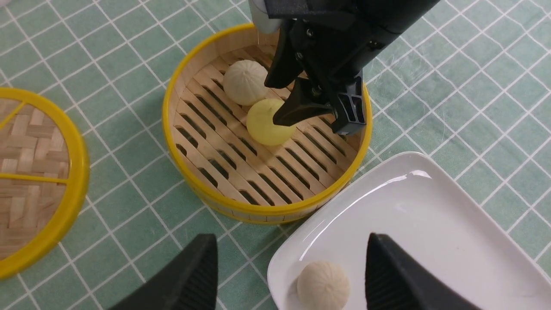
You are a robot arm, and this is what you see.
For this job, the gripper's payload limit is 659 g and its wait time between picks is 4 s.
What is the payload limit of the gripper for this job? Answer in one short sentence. The gripper's payload limit is 659 g.
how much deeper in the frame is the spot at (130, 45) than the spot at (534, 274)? The distance from the camera to the spot at (130, 45) minus the distance to the spot at (534, 274) comes out to 40.5 cm.
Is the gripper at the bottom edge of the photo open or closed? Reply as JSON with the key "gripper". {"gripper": "open"}
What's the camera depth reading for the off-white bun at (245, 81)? The off-white bun at (245, 81) sits 41.2 cm from the camera.
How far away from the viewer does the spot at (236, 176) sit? The spot at (236, 176) sits 41.1 cm from the camera.
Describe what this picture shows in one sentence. A black-gloved hand reaches into a round slatted basket holding a whitish and a yellow bun-like item, beside a white tray with another bun-like item, a woven lid with a yellow rim and two dark gripper fingers, all on a green surface with a grid of lines.
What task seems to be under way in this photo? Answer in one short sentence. Someone seems to be moving bun-like items between a round steamer basket and a white tray.
